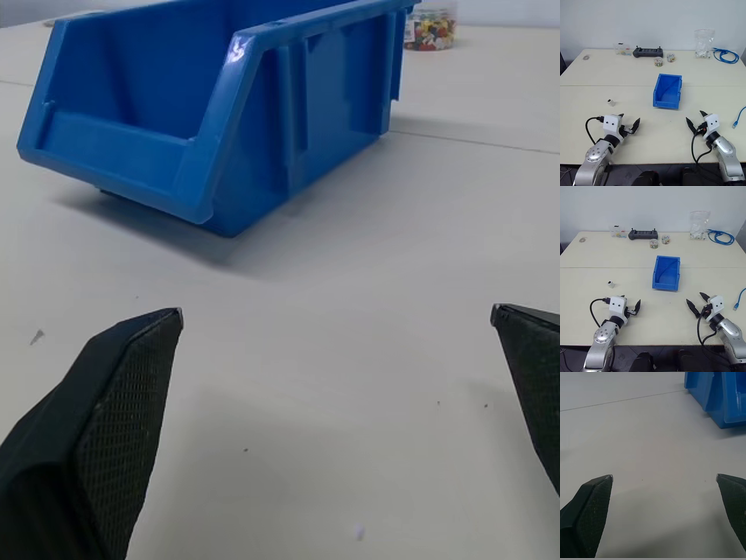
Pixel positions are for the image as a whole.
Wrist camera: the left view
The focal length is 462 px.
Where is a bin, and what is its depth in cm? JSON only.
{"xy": [215, 128], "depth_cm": 16.0}
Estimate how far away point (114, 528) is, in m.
0.066
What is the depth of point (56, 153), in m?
0.204
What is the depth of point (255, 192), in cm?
19.8
